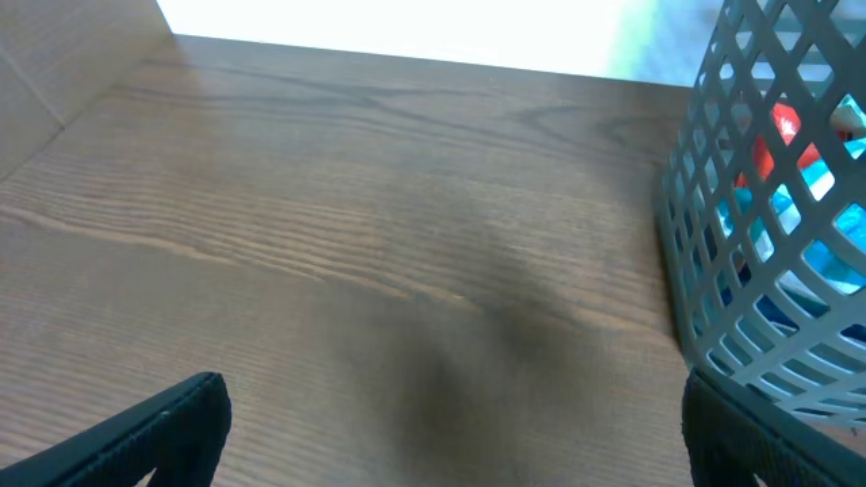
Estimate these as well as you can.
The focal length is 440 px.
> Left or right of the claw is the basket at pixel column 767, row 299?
Confirmed: right.
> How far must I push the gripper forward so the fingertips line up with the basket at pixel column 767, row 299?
About 11.9 cm along the axis.
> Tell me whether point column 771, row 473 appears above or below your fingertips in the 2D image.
In the 2D image, point column 771, row 473 is below the fingertips.
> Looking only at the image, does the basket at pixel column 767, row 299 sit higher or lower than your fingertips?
In the image, the basket at pixel column 767, row 299 appears higher than the fingertips.
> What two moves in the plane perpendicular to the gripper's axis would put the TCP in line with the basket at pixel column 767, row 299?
You'd move 17.2 cm to the right and 5.2 cm down.
